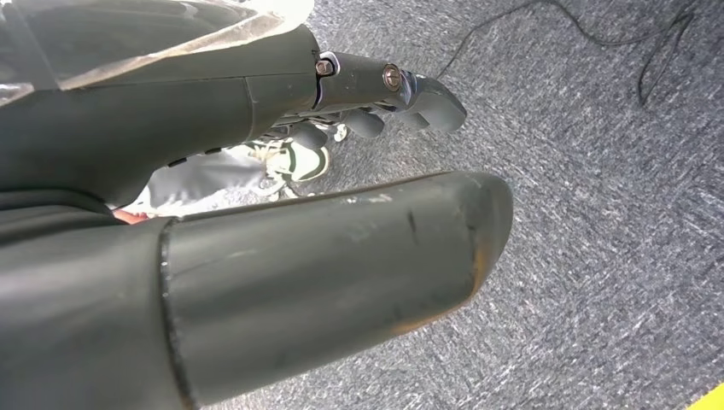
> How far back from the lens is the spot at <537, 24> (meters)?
It's 0.744 meters away.
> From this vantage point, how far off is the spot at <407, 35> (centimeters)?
Around 101.6 centimeters.
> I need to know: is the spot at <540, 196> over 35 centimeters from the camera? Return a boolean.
True
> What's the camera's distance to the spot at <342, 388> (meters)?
Depth: 0.845 meters.
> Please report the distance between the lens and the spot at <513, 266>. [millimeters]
I'd say 650 millimeters.
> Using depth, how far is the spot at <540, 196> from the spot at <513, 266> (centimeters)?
It comes to 13.3 centimeters.
